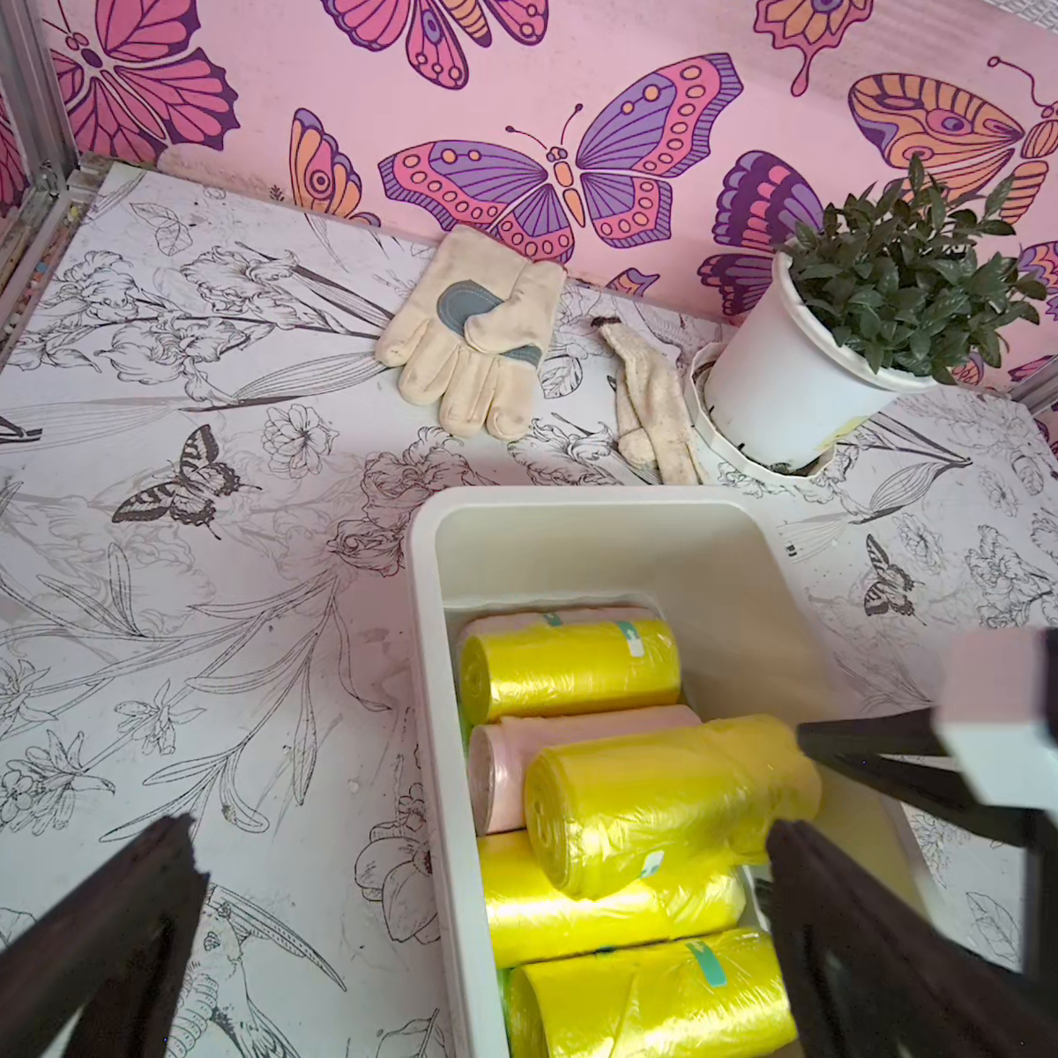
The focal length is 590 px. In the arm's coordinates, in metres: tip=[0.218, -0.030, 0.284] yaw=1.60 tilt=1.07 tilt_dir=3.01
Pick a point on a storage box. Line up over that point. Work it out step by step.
Storage box: pixel (664, 548)
Spot straight below the gripper: (343, 910)
Offset right in the picture ~ 0.162 m
Offset up in the picture ~ 0.173 m
Picture right, in the arm's axes = (cos(yaw), sin(yaw)) = (cos(1.60), sin(1.60)) = (-0.029, 1.000)
Picture up, in the arm's axes = (-sin(yaw), cos(yaw)) = (-1.000, -0.029)
Move = offset right * picture right + offset up * picture up = 0.162 * (-0.029, 1.000) + 0.173 * (-1.000, -0.029) = (-0.178, 0.157) m
New position = tip + move = (0.218, -0.030) + (-0.178, 0.157) = (0.040, 0.127) m
Length of the move = sqrt((-0.178)**2 + 0.157**2) = 0.237 m
Already lined up (within 0.02 m)? 0.237 >= 0.02, so no
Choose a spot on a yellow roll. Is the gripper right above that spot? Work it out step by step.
Yellow roll: pixel (687, 997)
Spot straight below the gripper: (343, 910)
Offset right in the picture ~ 0.144 m
Offset up in the picture ~ -0.033 m
Picture right, in the arm's axes = (cos(yaw), sin(yaw)) = (cos(1.60), sin(1.60)) = (-0.029, 1.000)
Picture up, in the arm's axes = (-sin(yaw), cos(yaw)) = (-1.000, -0.029)
Move = offset right * picture right + offset up * picture up = 0.144 * (-0.029, 1.000) + (-0.033) * (-1.000, -0.029) = (0.029, 0.145) m
New position = tip + move = (0.218, -0.030) + (0.029, 0.145) = (0.247, 0.115) m
Length of the move = sqrt(0.029**2 + 0.145**2) = 0.148 m
Lined up (within 0.02 m)? 0.148 >= 0.02, so no
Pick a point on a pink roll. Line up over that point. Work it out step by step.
Pink roll: pixel (505, 743)
Spot straight below the gripper: (343, 910)
Offset right in the picture ~ 0.063 m
Offset up in the picture ~ 0.063 m
Picture right, in the arm's axes = (cos(yaw), sin(yaw)) = (cos(1.60), sin(1.60)) = (-0.029, 1.000)
Picture up, in the arm's axes = (-sin(yaw), cos(yaw)) = (-1.000, -0.029)
Move = offset right * picture right + offset up * picture up = 0.063 * (-0.029, 1.000) + 0.063 * (-1.000, -0.029) = (-0.065, 0.061) m
New position = tip + move = (0.218, -0.030) + (-0.065, 0.061) = (0.153, 0.031) m
Length of the move = sqrt((-0.065)**2 + 0.061**2) = 0.089 m
Already lined up (within 0.02 m)? 0.089 >= 0.02, so no
